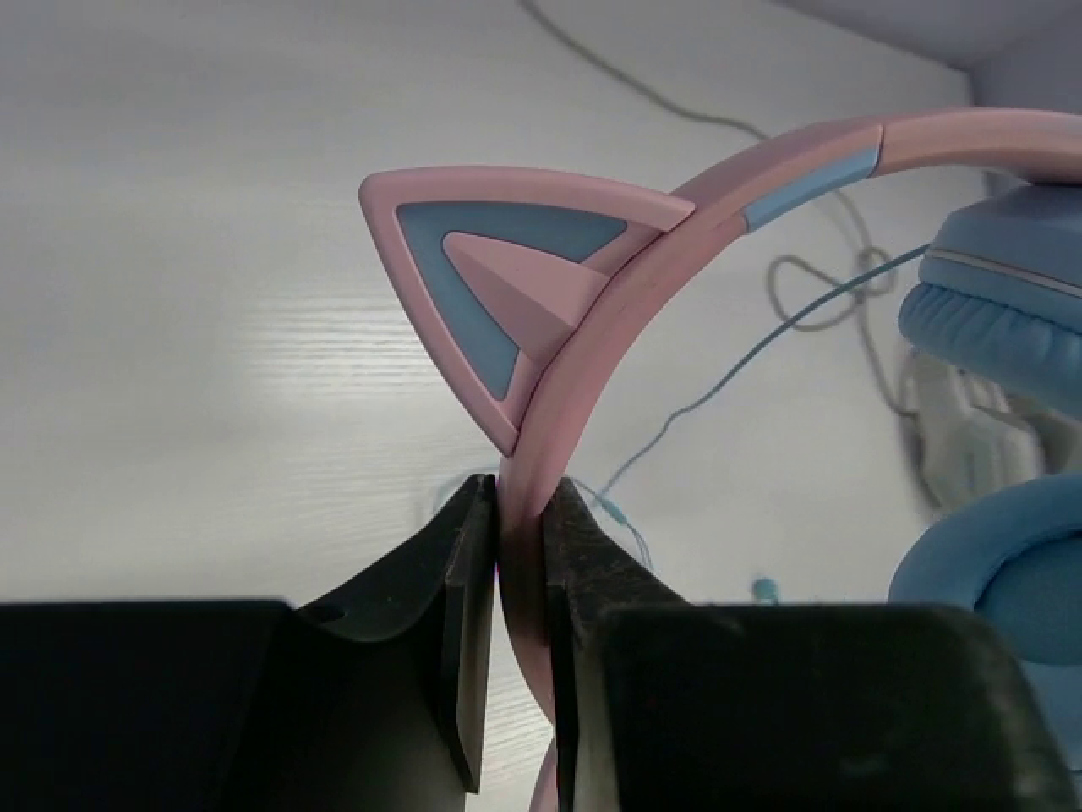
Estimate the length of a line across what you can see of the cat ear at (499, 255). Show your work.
Physical span ≈ 3.8 cm
Opposite edges: (388, 172), (583, 318)
Span in the image = √((583 - 388)² + (318 - 172)²) = 244 px
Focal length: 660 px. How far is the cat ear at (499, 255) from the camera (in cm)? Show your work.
Depth = focal length × physical span / span in the image = 660 × 3.8 / 244 = 10.3 cm
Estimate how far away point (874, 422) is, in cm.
61.5
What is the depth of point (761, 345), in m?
0.549
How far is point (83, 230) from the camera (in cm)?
32.0
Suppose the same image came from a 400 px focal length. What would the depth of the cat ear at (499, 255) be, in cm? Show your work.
Depth = focal length × physical span / span in the image = 400 × 3.8 / 244 = 6.2 cm
